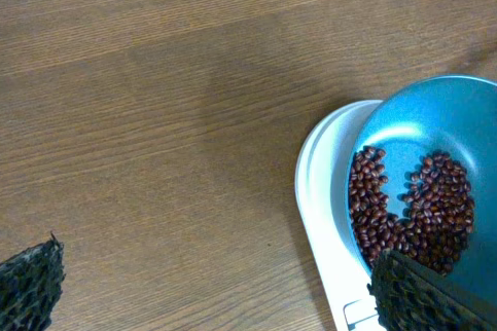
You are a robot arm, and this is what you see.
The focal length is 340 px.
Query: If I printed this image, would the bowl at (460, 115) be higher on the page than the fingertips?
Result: Yes.
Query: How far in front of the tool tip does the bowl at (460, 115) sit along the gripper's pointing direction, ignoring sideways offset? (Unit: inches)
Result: 6.9 inches.
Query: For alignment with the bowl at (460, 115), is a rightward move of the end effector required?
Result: Yes.
